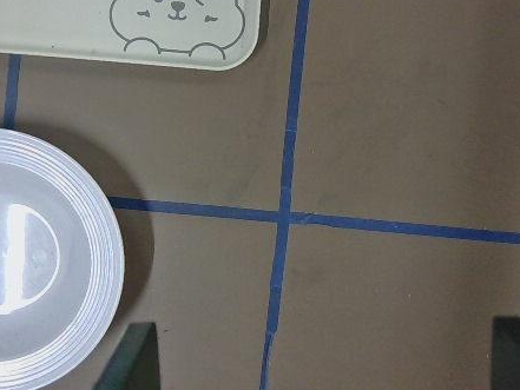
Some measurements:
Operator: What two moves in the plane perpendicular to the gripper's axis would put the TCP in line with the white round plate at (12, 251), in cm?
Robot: Move the gripper 24.7cm left and 7.9cm down.
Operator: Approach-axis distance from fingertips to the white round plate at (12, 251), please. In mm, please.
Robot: 310mm.
